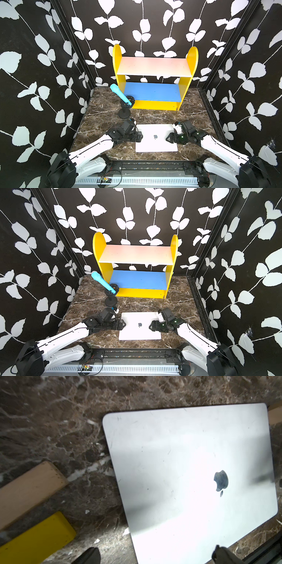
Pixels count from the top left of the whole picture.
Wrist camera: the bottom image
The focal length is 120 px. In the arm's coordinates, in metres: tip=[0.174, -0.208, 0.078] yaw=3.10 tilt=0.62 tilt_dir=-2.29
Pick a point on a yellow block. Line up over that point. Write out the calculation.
Yellow block: at (27, 547)
Where the gripper would land: (135, 525)
Gap right in the image ≈ -0.097 m
Gap up in the image ≈ -0.002 m
Image right, in the arm's axes = (cos(yaw), sin(yaw)) = (cos(3.10), sin(3.10)) = (-0.999, 0.042)
Image up, in the arm's axes = (-sin(yaw), cos(yaw)) = (-0.042, -0.999)
Move = gap right × image right + gap up × image up = -0.097 × (-0.999, 0.042) + (-0.002) × (-0.042, -0.999) = (0.097, -0.002) m
New position = tip + move = (0.174, -0.208) + (0.097, -0.002) = (0.271, -0.210) m
Length of the move = √(0.097² + (-0.002)²) = 0.097 m
Lined up before the move (within 0.02 m)? 0.097 ≥ 0.02, so no
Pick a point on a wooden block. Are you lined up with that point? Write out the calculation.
Wooden block: at (22, 493)
Where the gripper would land: (135, 525)
Gap right in the image ≈ -0.101 m
Gap up in the image ≈ 0.042 m
Image right, in the arm's axes = (cos(yaw), sin(yaw)) = (cos(3.10), sin(3.10)) = (-0.999, 0.042)
Image up, in the arm's axes = (-sin(yaw), cos(yaw)) = (-0.042, -0.999)
Move = gap right × image right + gap up × image up = -0.101 × (-0.999, 0.042) + 0.042 × (-0.042, -0.999) = (0.099, -0.046) m
New position = tip + move = (0.174, -0.208) + (0.099, -0.046) = (0.273, -0.254) m
Length of the move = √(0.099² + (-0.046)²) = 0.109 m
Lined up (within 0.02 m)? 0.109 ≥ 0.02, so no
